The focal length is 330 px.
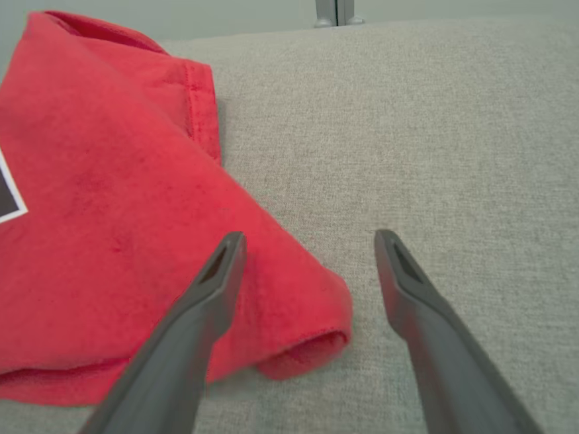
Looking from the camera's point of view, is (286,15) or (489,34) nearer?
(489,34)

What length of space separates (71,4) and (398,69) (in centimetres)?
79.9

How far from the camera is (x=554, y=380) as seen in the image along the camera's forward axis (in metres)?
0.12

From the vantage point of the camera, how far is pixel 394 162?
186mm

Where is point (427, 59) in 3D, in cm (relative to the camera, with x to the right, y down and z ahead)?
(10.9, -12.5, 25.1)

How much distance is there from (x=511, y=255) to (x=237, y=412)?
137 mm

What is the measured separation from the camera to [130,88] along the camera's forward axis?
0.533 feet

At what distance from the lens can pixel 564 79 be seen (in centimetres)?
21.1

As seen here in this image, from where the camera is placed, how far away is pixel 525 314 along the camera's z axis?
12.9 cm

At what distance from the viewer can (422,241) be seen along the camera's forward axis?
15.4cm

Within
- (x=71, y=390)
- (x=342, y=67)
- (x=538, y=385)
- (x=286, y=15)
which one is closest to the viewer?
(x=538, y=385)

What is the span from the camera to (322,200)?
0.584 ft

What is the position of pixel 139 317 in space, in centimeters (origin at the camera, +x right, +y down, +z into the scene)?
(-6.2, 4.2, 13.6)

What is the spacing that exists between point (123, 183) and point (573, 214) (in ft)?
0.69

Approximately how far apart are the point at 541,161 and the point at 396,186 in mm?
81

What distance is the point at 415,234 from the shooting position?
6.19 inches

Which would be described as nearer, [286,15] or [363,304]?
[363,304]

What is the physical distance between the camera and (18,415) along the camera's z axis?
0.472 ft

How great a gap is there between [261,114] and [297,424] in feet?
0.63

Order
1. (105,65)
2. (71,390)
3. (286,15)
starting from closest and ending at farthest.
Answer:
1. (71,390)
2. (105,65)
3. (286,15)

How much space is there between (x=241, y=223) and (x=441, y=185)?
4.39 inches

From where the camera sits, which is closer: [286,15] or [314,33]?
[314,33]

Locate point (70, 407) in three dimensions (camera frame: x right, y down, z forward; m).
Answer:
(-0.096, 0.083, 0.141)
